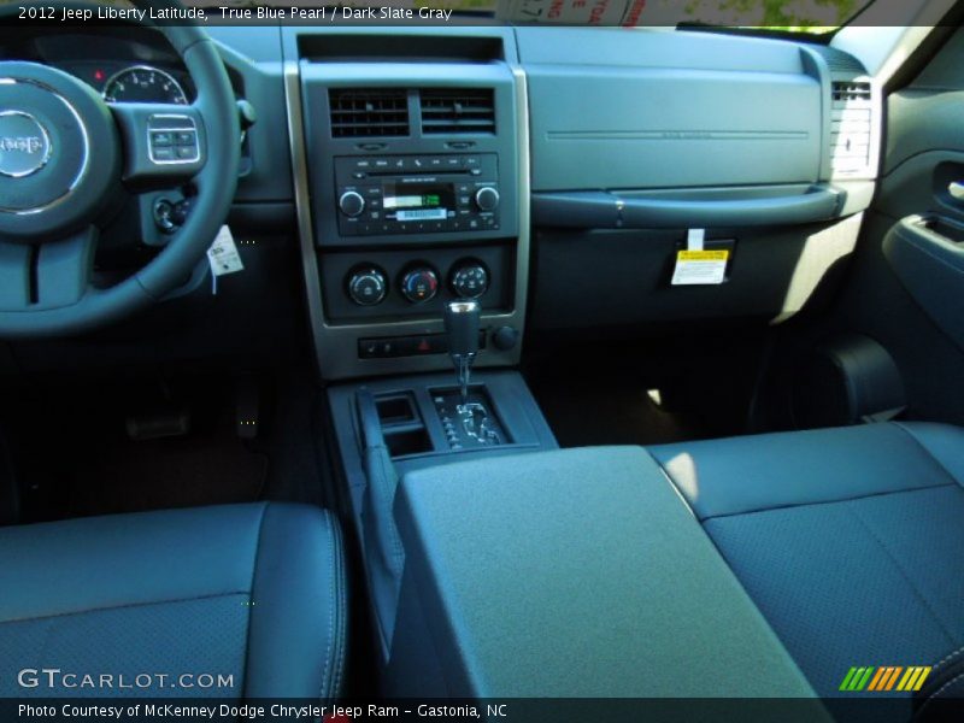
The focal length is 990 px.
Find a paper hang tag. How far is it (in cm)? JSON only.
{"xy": [700, 268], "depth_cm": 116.0}
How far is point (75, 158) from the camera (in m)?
0.792
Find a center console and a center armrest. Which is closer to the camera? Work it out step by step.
Center console: at (409, 194), depth: about 101.3 cm
Center armrest: at (574, 585), depth: about 64.1 cm
Comparison: 64.1 < 101.3
Closer to the camera: center armrest
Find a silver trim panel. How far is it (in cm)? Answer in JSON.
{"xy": [350, 335], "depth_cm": 106.6}
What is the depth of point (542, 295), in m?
1.142
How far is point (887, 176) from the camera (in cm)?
118.6
